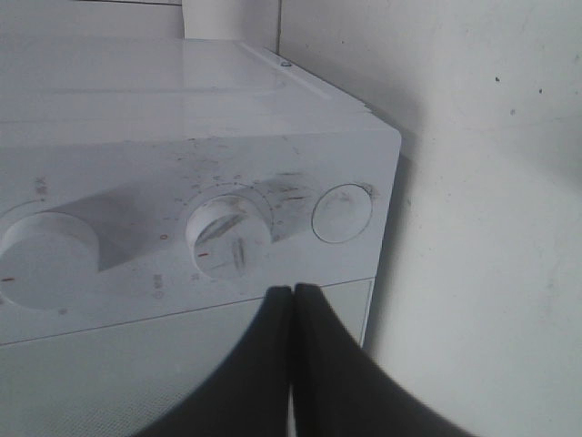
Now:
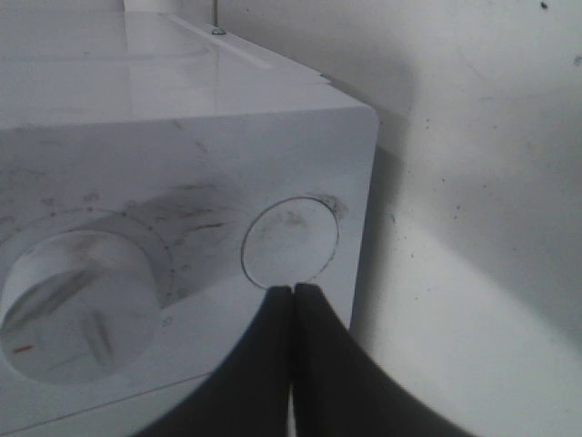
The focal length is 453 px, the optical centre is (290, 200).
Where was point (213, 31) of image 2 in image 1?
[282, 63]
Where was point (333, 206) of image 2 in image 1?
[370, 191]
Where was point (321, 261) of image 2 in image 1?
[360, 226]
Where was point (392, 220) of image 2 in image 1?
[408, 204]
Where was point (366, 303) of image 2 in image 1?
[388, 262]
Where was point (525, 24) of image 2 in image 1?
[487, 88]
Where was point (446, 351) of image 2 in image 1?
[438, 287]
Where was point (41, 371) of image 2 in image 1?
[208, 270]
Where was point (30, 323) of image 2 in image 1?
[208, 241]
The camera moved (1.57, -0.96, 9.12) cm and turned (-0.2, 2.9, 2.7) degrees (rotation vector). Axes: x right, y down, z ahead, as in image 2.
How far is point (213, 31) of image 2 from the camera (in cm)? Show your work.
Same point in image 1: (282, 63)
Lens distortion: small
With the camera's turn undone = (282, 63) rotated by (0.2, -2.9, -2.7) degrees = (252, 62)
Parallax in x = 252 − 213 = 39 px
Pixels from centre = 252 − 290 = -38 px
Depth = (focal length × move right − pixels from centre × move ahead) / parallax = (453 × 1.57 − (-38) × 9.12) / 39 = (711.21 − (-346.56)) / 39 = 1057.77 / 39 = 27.1 cm
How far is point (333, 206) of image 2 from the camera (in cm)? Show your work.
Same point in image 1: (370, 191)
Lens distortion: small
With the camera's turn undone = (370, 191) rotated by (0.2, -2.9, -2.7) degrees = (346, 186)
Parallax in y = 186 − 206 = -20 px
Pixels from centre = 186 − 200 = -14 px
Depth = (focal length × move down − pixels from centre × move ahead) / parallax = (453 × (-0.96) − (-14) × 9.12) / (-20) = (-434.88 − (-127.68)) / (-20) = -307.2 / (-20) = 15.4 cm
